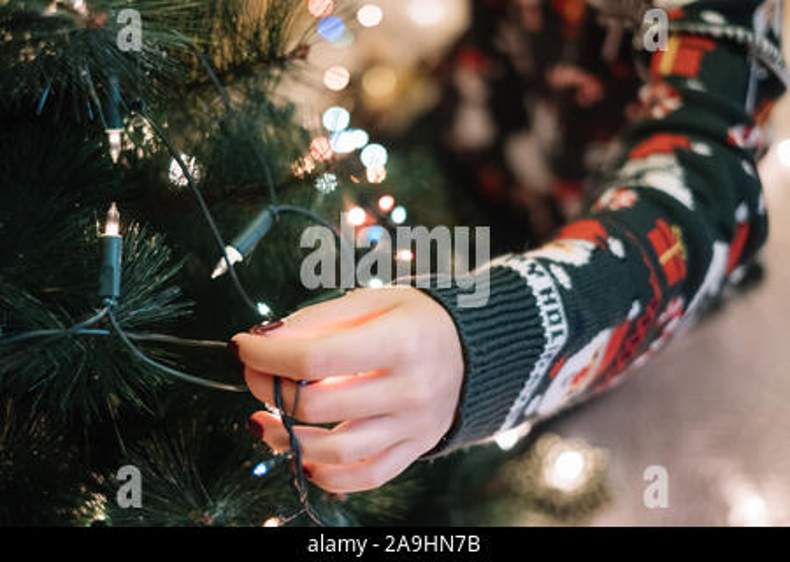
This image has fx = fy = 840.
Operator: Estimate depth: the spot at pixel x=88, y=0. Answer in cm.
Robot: 38.3
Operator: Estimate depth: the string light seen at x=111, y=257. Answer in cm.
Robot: 40.7
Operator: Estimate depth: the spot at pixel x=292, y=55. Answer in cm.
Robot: 52.2
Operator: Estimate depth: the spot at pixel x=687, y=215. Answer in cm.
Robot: 61.1
